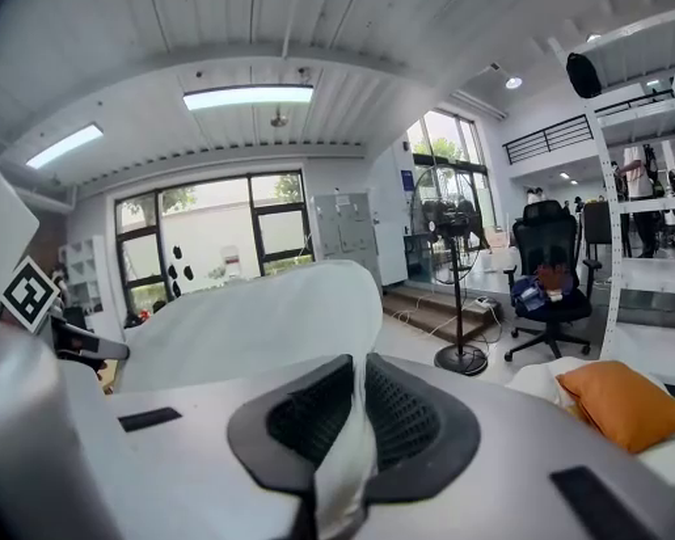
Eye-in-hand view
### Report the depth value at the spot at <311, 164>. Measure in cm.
401 cm

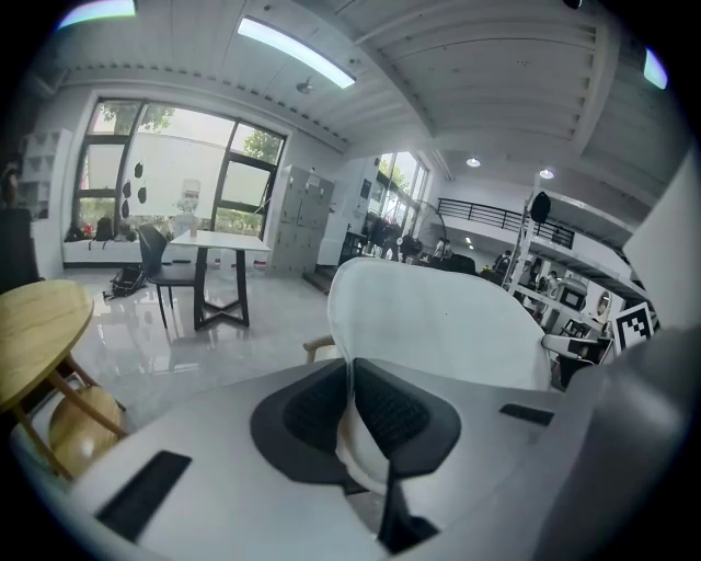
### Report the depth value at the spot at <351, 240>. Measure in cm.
509 cm

